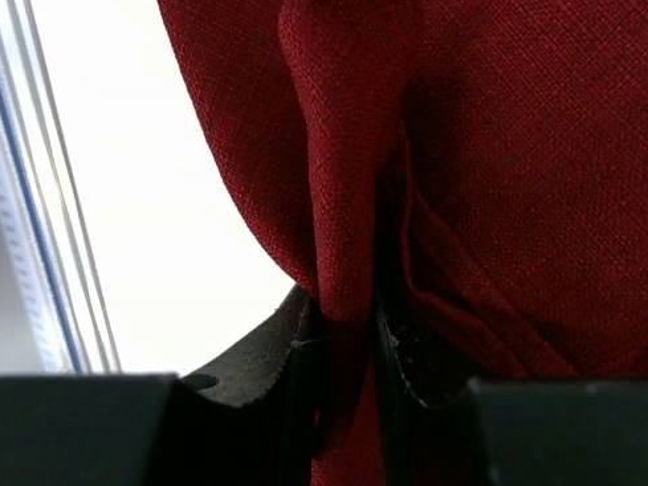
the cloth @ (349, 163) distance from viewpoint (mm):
101
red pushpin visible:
0
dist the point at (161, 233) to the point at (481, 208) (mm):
159
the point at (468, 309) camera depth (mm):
115
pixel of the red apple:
not visible
